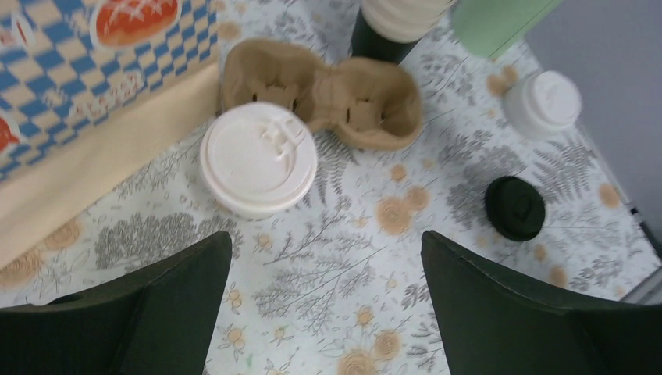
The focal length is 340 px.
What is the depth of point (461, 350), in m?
0.105
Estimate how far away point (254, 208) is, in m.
0.245
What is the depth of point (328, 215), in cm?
37.7
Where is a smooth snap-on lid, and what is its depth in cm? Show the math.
Location: (514, 199)
Endpoints: (485, 194), (543, 223)
Apparent size = √((543 − 485)² + (223 − 194)²) = 65 px
Actual size ≈ 8.1 cm
Depth = focal length × actual size ÷ apparent size = 340 × 8.1 ÷ 65 = 42.4 cm
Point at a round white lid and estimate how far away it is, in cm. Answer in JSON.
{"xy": [555, 93], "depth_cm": 46.2}
